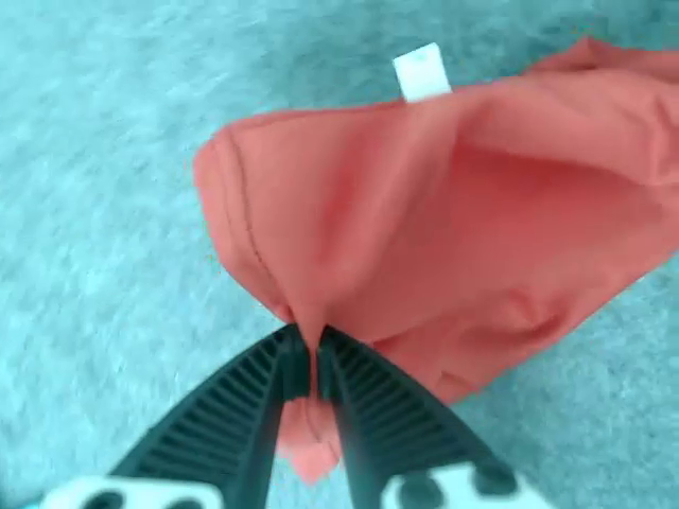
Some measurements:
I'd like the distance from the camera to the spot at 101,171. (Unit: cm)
23.5 cm
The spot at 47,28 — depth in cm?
22.0 cm
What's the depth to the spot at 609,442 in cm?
25.6 cm
